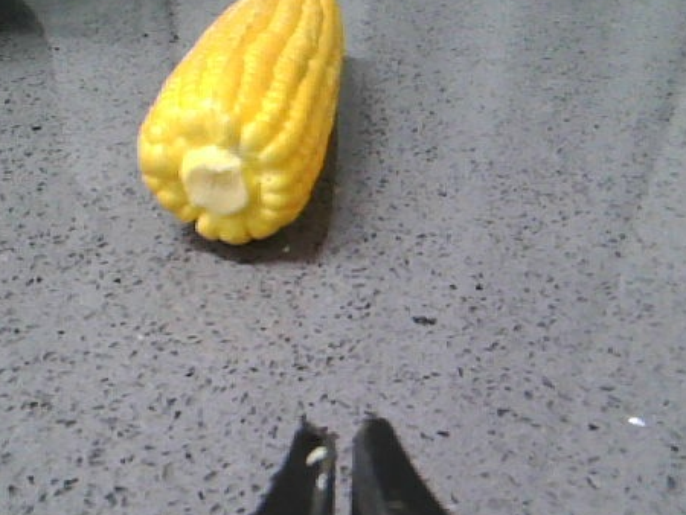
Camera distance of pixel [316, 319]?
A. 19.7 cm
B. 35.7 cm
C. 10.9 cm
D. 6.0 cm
A

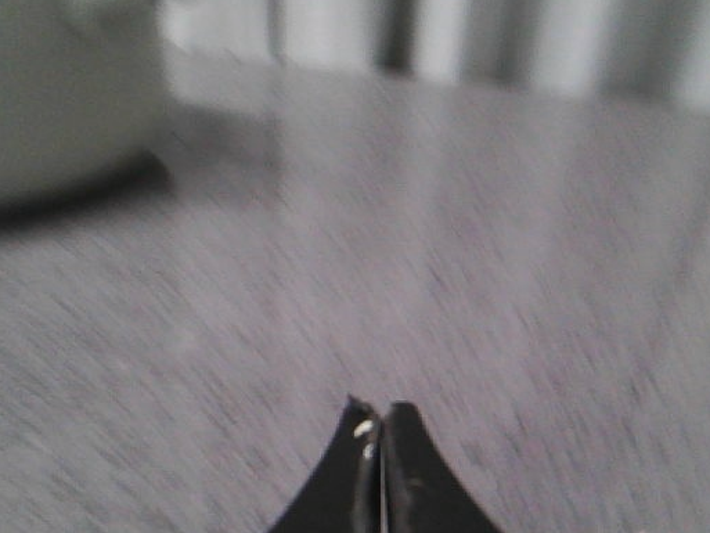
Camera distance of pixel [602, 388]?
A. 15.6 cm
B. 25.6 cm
B

